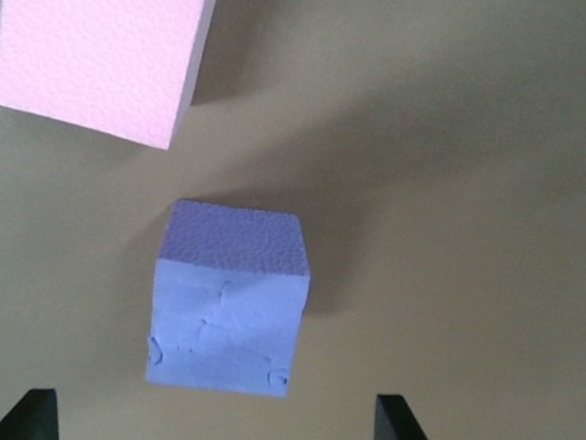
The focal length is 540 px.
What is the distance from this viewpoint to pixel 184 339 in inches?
8.57

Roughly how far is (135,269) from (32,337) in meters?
0.073

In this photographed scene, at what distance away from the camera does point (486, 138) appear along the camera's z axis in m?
0.252

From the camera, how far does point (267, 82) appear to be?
0.233 m

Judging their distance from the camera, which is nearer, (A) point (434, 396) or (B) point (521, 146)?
(B) point (521, 146)

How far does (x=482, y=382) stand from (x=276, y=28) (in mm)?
223

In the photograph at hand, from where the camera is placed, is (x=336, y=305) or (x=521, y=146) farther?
(x=336, y=305)

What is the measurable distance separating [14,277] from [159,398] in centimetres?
10.5

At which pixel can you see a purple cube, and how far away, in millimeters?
(226, 298), 211 millimeters

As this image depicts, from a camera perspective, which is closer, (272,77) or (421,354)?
(272,77)

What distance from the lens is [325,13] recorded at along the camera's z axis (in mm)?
224

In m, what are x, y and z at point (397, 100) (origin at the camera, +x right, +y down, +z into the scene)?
(0.045, -0.053, 0.241)

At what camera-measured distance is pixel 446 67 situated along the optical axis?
0.237 metres

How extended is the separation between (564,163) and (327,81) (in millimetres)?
119

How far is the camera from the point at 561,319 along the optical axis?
29.8cm

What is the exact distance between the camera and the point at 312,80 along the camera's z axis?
23.5cm

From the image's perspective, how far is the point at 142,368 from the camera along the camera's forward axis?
11.52 inches

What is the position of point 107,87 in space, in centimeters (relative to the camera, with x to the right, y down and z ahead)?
(-5.9, -4.3, 16.9)
